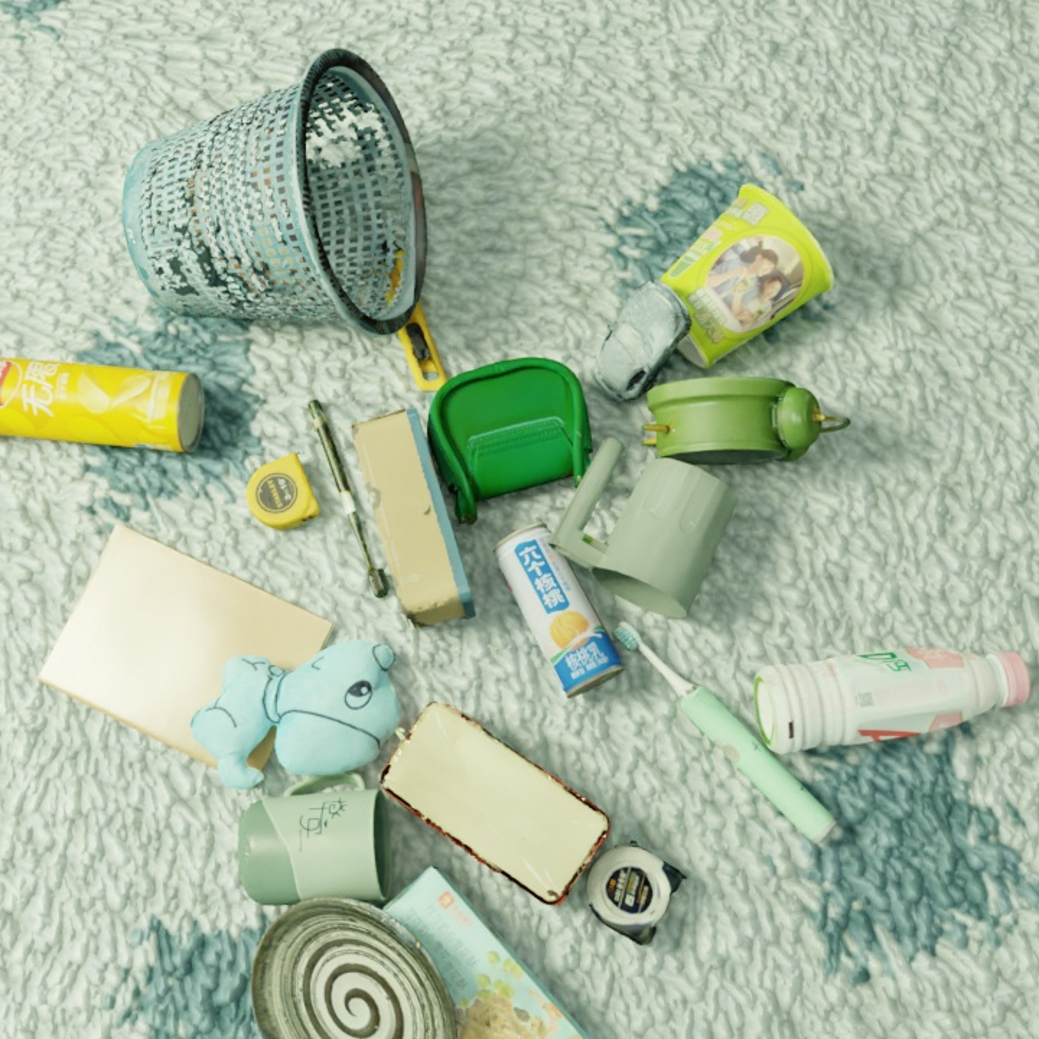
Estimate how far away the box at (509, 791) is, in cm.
101.2
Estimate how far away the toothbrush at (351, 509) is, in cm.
111.9
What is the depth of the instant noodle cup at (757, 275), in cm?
108.8
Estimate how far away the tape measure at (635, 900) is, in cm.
100.6
